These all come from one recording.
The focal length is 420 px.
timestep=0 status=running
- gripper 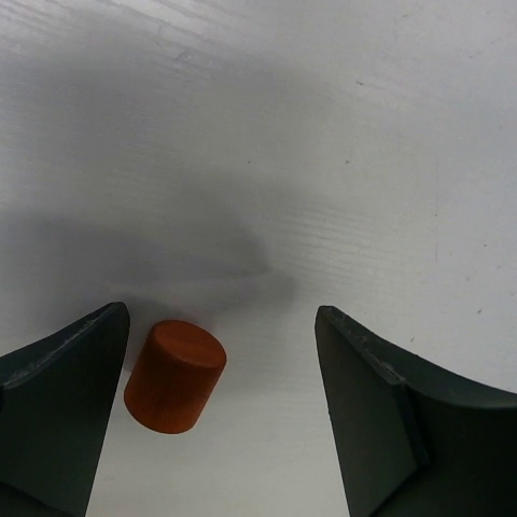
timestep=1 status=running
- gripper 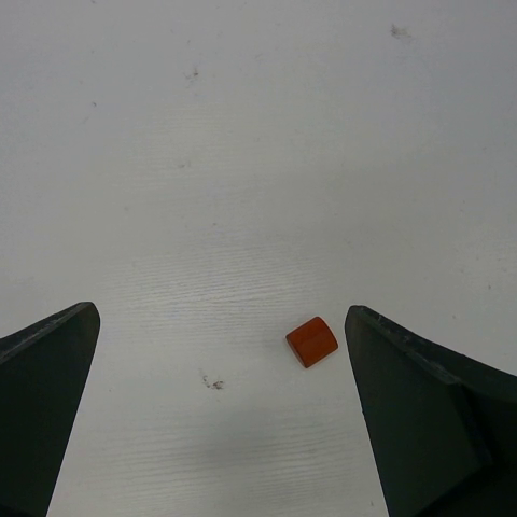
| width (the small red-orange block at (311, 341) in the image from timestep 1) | 3.1 centimetres |
